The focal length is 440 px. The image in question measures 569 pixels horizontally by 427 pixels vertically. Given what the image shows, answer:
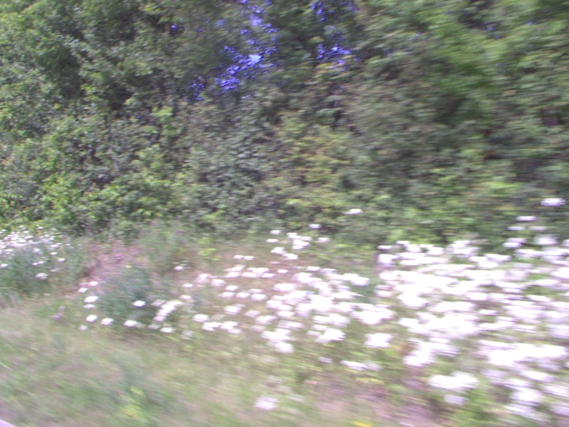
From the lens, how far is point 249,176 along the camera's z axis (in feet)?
23.8

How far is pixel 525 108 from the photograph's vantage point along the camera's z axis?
508 cm

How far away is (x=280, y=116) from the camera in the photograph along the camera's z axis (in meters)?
7.30

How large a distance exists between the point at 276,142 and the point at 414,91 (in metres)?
2.62

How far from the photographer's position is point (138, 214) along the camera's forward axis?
8939 millimetres

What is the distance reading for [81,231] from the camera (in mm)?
10237

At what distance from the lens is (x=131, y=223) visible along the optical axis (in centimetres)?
863

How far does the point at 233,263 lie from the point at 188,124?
3.50m

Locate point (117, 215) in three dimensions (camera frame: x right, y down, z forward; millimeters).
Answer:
(-3554, 27, 9213)

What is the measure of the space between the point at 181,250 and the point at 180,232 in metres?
0.48

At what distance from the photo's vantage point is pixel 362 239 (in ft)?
18.5

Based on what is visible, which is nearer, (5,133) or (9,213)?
(9,213)

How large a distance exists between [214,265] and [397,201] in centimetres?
272

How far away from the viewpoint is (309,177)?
21.5ft

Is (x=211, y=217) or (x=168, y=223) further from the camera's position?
(x=168, y=223)

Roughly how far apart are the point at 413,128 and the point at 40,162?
987 centimetres

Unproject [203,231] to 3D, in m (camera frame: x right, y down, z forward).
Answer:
(-1.40, 0.31, 7.53)

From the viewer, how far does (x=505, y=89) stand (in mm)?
4733

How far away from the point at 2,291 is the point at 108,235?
2562 mm

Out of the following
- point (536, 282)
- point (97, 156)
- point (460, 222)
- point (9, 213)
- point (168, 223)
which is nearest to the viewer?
point (536, 282)

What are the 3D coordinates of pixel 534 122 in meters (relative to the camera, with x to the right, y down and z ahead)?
(2.68, -0.94, 4.70)

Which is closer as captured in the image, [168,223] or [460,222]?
[460,222]

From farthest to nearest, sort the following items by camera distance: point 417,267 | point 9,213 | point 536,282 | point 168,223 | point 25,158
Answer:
1. point 9,213
2. point 25,158
3. point 168,223
4. point 417,267
5. point 536,282
